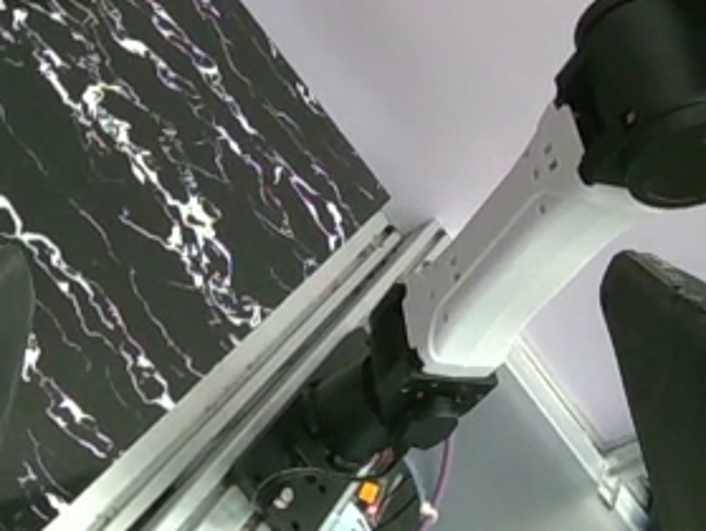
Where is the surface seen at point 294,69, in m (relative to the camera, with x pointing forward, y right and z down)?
(0.950, -0.057, -0.192)

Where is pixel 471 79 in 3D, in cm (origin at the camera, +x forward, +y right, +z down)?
(89.7, 10.9, -17.2)

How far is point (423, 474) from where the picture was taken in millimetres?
782

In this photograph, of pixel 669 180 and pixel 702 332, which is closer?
pixel 702 332

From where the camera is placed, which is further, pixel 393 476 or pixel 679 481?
pixel 393 476

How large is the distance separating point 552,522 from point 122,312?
1.444 feet

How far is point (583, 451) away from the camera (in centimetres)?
96.9

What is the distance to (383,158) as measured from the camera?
960mm

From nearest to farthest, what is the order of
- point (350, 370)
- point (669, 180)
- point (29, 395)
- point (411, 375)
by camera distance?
point (669, 180) < point (29, 395) < point (411, 375) < point (350, 370)

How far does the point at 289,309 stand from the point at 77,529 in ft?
0.853

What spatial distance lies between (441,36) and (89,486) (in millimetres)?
516

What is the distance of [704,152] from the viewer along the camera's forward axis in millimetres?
426

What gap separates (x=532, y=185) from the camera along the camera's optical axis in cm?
51.2

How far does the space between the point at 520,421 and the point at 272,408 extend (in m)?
0.305

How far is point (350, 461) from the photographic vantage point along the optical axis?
27.08 inches

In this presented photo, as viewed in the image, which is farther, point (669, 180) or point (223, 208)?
point (223, 208)

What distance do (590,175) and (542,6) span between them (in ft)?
1.409

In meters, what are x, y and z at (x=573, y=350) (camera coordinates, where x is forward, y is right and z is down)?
(0.972, 0.212, 0.080)

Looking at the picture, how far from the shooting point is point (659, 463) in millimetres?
132

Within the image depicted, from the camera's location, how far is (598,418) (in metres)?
0.990

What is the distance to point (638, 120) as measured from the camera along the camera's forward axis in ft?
1.376

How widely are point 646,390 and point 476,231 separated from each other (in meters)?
0.427

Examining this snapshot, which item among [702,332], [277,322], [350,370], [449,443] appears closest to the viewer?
[702,332]
